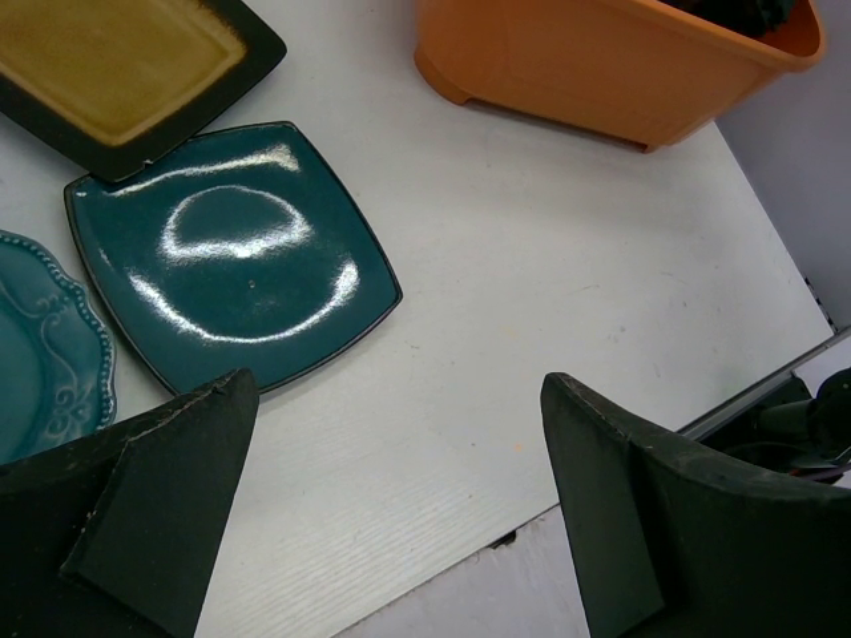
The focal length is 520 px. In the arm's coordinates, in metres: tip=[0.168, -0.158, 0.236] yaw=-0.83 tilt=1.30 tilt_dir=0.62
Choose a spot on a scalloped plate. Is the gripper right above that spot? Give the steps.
Scalloped plate: pixel (40, 352)
Going straight down, the gripper lands at: (267, 468)
Error right in the picture ≈ -0.137 m
Error up in the picture ≈ 0.055 m
Picture right, in the arm's axes = (cos(yaw), sin(yaw)) = (cos(-0.83), sin(-0.83)) = (0.675, -0.738)
Picture up, in the arm's axes = (-sin(yaw), cos(yaw)) = (0.738, 0.675)
Move = error right × picture right + error up × picture up = -0.137 × (0.675, -0.738) + 0.055 × (0.738, 0.675) = (-0.052, 0.138) m
Target = tip + move = (0.168, -0.158) + (-0.052, 0.138) = (0.116, -0.020) m
Distance to move = √((-0.052)² + 0.138²) = 0.147 m
Lined up (within 0.02 m)? 0.147 ≥ 0.02, so no
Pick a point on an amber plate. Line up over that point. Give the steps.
Amber plate: pixel (120, 60)
Going straight down, the gripper lands at: (267, 468)
Error right in the picture ≈ -0.140 m
Error up in the picture ≈ 0.277 m
Picture right, in the arm's axes = (cos(yaw), sin(yaw)) = (cos(-0.83), sin(-0.83)) = (0.675, -0.738)
Picture up, in the arm's axes = (-sin(yaw), cos(yaw)) = (0.738, 0.675)
Move = error right × picture right + error up × picture up = -0.140 × (0.675, -0.738) + 0.277 × (0.738, 0.675) = (0.110, 0.290) m
Target = tip + move = (0.168, -0.158) + (0.110, 0.290) = (0.278, 0.132) m
Distance to move = √(0.110² + 0.290²) = 0.310 m
Lined up already (within 0.02 m)? 0.310 ≥ 0.02, so no
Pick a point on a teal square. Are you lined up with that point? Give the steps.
Teal square: pixel (233, 253)
Going straight down, the gripper lands at: (267, 468)
Error right in the picture ≈ -0.042 m
Error up in the picture ≈ 0.138 m
Picture right, in the arm's axes = (cos(yaw), sin(yaw)) = (cos(-0.83), sin(-0.83)) = (0.675, -0.738)
Picture up, in the arm's axes = (-sin(yaw), cos(yaw)) = (0.738, 0.675)
Move = error right × picture right + error up × picture up = -0.042 × (0.675, -0.738) + 0.138 × (0.738, 0.675) = (0.073, 0.124) m
Target = tip + move = (0.168, -0.158) + (0.073, 0.124) = (0.241, -0.034) m
Distance to move = √(0.073² + 0.124²) = 0.144 m
Lined up (within 0.02 m)? 0.144 ≥ 0.02, so no
